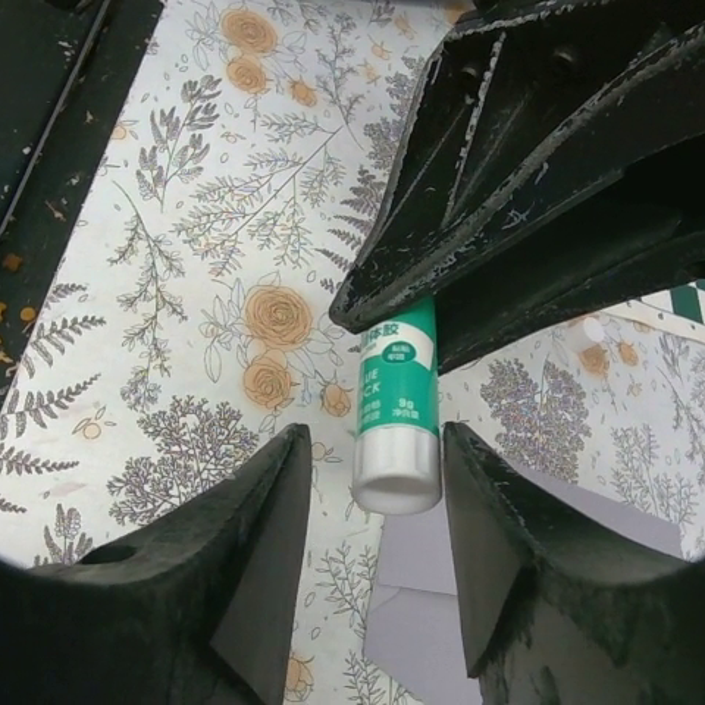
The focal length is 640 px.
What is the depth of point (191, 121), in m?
0.382
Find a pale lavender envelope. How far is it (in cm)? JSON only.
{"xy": [413, 646], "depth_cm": 31.9}
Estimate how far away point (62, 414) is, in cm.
28.8
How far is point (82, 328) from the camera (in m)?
0.306
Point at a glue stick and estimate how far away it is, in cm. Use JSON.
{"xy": [397, 481], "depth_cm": 13.2}
